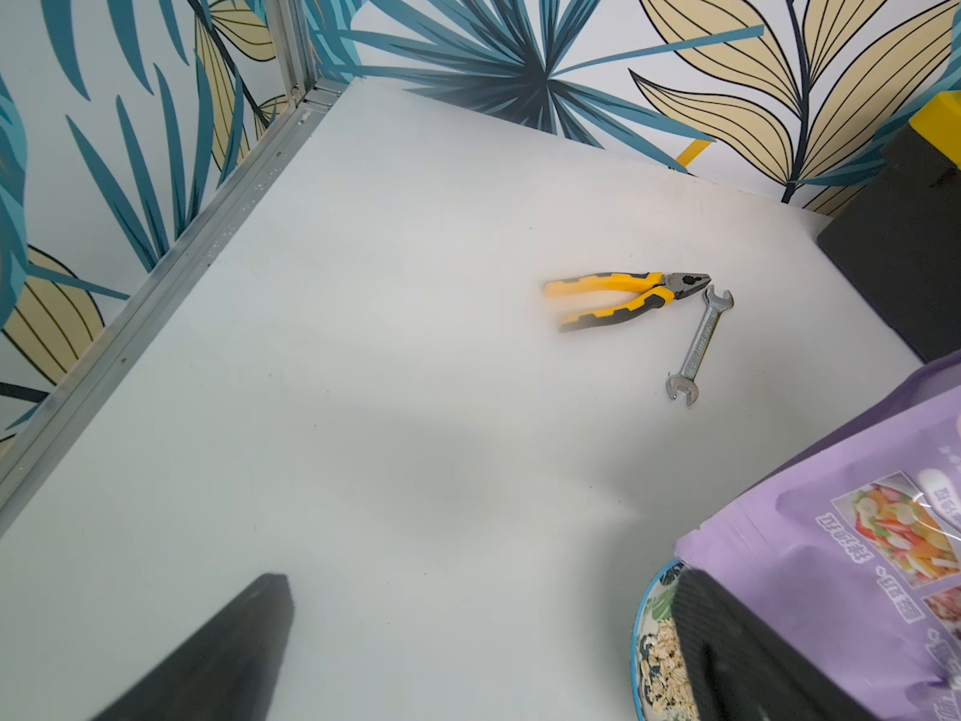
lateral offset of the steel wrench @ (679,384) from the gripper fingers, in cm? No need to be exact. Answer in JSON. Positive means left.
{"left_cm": -17}
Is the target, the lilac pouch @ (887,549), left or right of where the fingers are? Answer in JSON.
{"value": "right"}
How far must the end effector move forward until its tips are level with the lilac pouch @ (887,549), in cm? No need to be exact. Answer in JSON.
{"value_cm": 5}
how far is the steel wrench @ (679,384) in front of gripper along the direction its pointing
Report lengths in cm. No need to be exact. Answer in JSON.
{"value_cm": 24}
